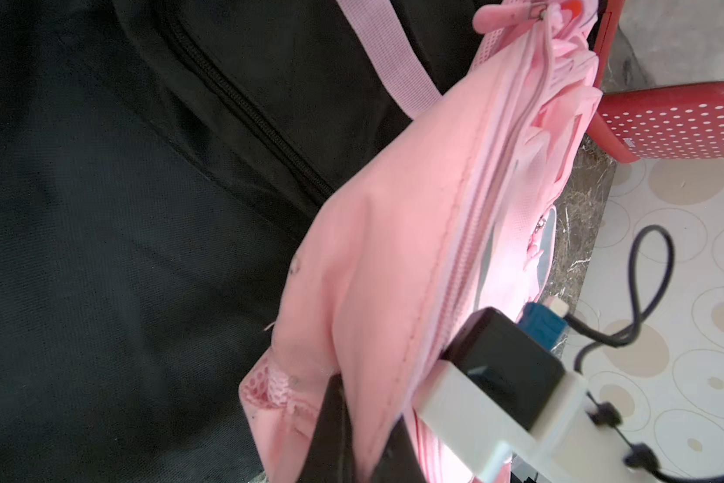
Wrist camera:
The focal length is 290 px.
The gripper is, relative to the black bag near <79, 197> in this image, on the right.
As viewed by the camera, the gripper fingers sit, relative to the zipper track near <465, 242>, on the left.
the zipper track near <465, 242> is the destination; in depth from the camera, the black bag near <79, 197> goes closer
